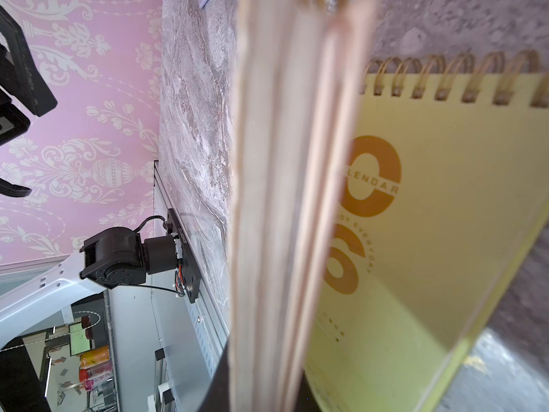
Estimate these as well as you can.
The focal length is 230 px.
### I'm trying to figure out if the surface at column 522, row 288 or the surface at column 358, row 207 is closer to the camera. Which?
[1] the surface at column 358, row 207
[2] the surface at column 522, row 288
[2]

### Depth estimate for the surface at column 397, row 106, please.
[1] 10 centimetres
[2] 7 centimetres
[1]

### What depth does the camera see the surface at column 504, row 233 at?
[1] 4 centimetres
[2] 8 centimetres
[2]

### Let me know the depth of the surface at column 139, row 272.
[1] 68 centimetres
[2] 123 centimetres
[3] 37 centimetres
[3]

